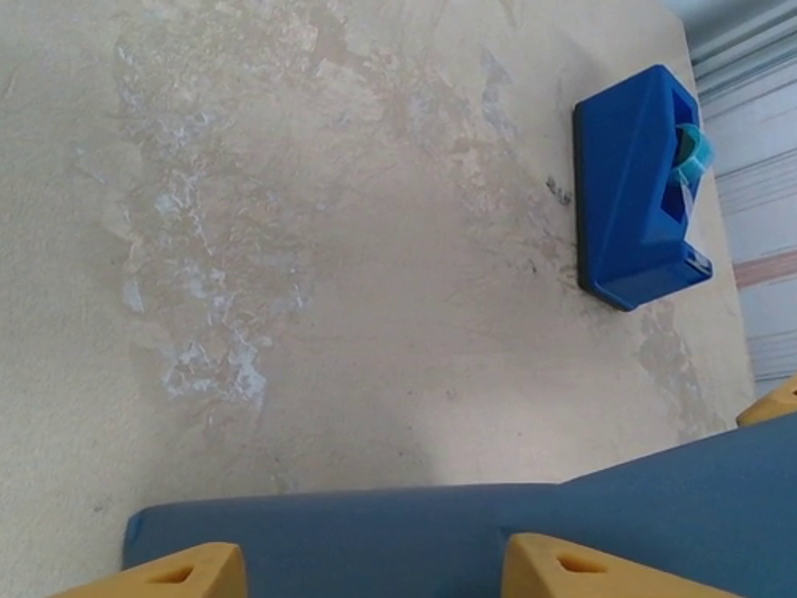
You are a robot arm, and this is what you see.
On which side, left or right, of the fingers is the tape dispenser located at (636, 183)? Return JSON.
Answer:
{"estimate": "right"}
